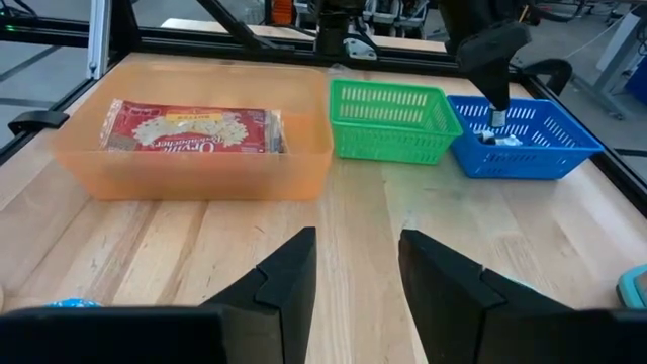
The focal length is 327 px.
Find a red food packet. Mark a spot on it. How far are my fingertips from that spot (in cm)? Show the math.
Where the fingertips would meet: at (356, 238), depth: about 10.9 cm
Red food packet: at (192, 128), depth: about 35.5 cm
Ahead = object depth - fingertip depth = 35.5 - 10.9 = 24.6 cm
Right of the fingertips: about -15.5 cm
Down from the fingertips: about -7.9 cm
Total distance = sqrt(ahead^2 + right^2 + down^2) = sqrt(24.6^2 + (-15.5)^2 + (-7.9)^2) = 30.1 cm
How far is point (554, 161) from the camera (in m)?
0.37
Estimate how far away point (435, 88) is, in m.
0.44
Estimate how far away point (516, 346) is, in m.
0.05
